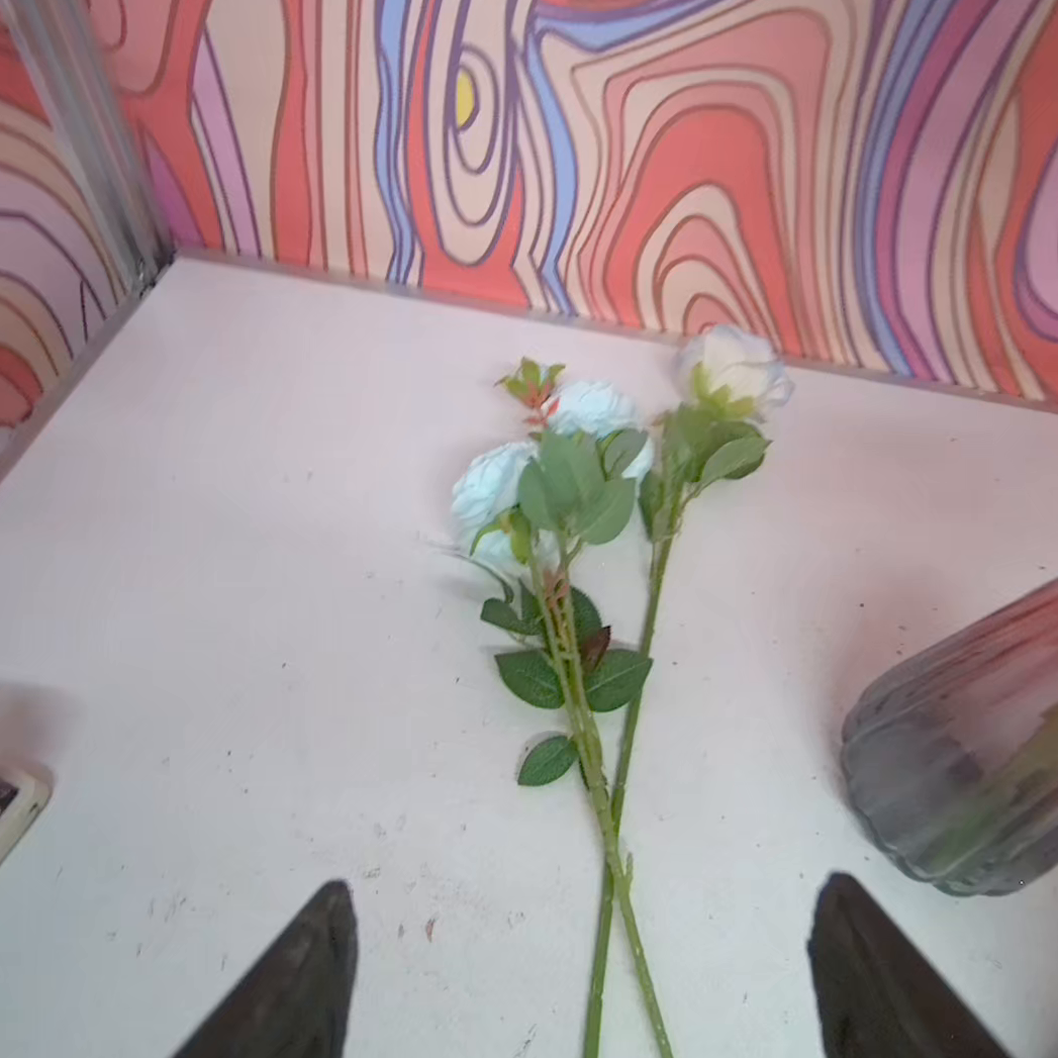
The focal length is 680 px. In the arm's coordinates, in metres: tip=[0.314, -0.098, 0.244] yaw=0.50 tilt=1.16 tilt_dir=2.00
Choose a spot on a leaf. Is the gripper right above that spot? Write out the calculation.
Leaf: at (529, 679)
Going straight down, the gripper lands at: (489, 1054)
Gap right in the picture ≈ 0.008 m
Gap up in the picture ≈ 0.148 m
Picture right, in the arm's axes = (cos(yaw), sin(yaw)) = (cos(0.50), sin(0.50)) = (0.878, 0.479)
Picture up, in the arm's axes = (-sin(yaw), cos(yaw)) = (-0.479, 0.878)
Move = gap right * picture right + gap up * picture up = 0.008 * (0.878, 0.479) + 0.148 * (-0.479, 0.878) = (-0.064, 0.134) m
New position = tip + move = (0.314, -0.098) + (-0.064, 0.134) = (0.250, 0.036) m
Distance to move = sqrt((-0.064)^2 + 0.134^2) = 0.148 m
Lined up (within 0.02 m)? 0.148 >= 0.02, so no
